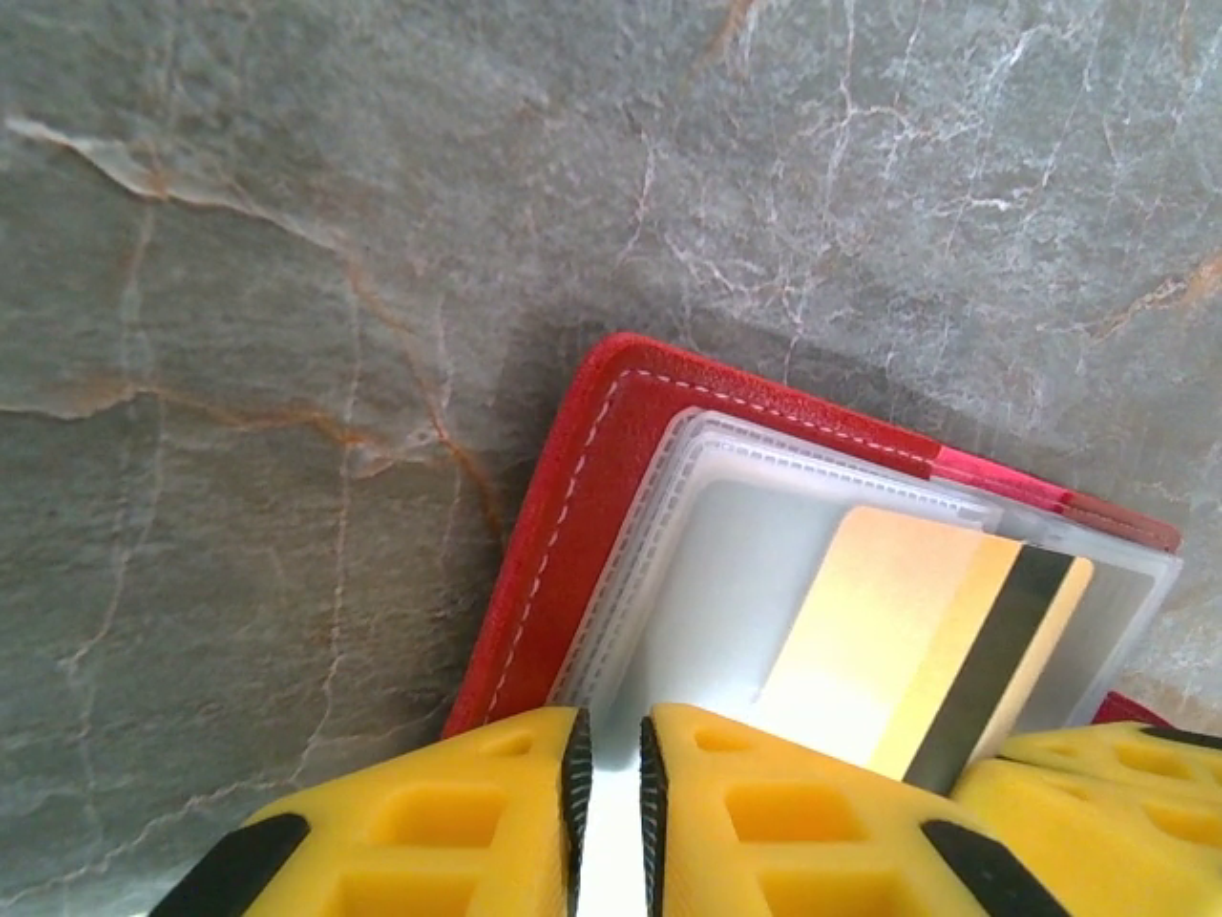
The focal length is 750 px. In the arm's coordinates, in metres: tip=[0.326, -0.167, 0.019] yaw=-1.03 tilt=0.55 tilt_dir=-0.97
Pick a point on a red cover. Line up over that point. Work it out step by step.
Red cover: at (634, 381)
Where the gripper would land: (608, 734)
Gap right in the picture ~ 0.005 m
Gap up in the picture ~ 0.045 m
Picture right, in the arm's axes = (cos(yaw), sin(yaw)) = (cos(-1.03), sin(-1.03)) = (0.515, -0.857)
Picture up, in the arm's axes = (-sin(yaw), cos(yaw)) = (0.857, 0.515)
Move = gap right * picture right + gap up * picture up = 0.005 * (0.515, -0.857) + 0.045 * (0.857, 0.515) = (0.041, 0.019) m
New position = tip + move = (0.326, -0.167) + (0.041, 0.019) = (0.367, -0.148) m
Length of the move = sqrt(0.041**2 + 0.019**2) = 0.045 m
Lined up before moving (within 0.02 m)? 0.045 >= 0.02, so no
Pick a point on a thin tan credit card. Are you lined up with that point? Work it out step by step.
Thin tan credit card: at (930, 621)
Where the gripper would land: (608, 734)
Gap right in the picture ~ 0.051 m
Gap up in the picture ~ 0.002 m
Picture right, in the arm's axes = (cos(yaw), sin(yaw)) = (cos(-1.03), sin(-1.03)) = (0.515, -0.857)
Picture up, in the arm's axes = (-sin(yaw), cos(yaw)) = (0.857, 0.515)
Move = gap right * picture right + gap up * picture up = 0.051 * (0.515, -0.857) + 0.002 * (0.857, 0.515) = (0.028, -0.043) m
New position = tip + move = (0.326, -0.167) + (0.028, -0.043) = (0.354, -0.210) m
Length of the move = sqrt(0.028**2 + (-0.043)**2) = 0.051 m
Lined up (within 0.02 m)? 0.051 >= 0.02, so no
